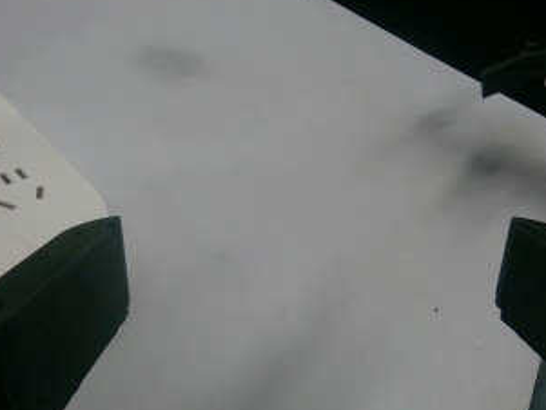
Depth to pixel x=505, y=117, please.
48.0 centimeters.
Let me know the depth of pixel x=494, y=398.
19.9 centimeters.
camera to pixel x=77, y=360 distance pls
7.2 centimeters.
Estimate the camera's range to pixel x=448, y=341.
21.6 centimeters.
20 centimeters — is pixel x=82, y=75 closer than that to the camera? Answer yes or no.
No.
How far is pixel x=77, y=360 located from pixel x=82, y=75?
27.3 centimeters.
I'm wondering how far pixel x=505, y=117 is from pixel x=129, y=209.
46.3 centimeters.
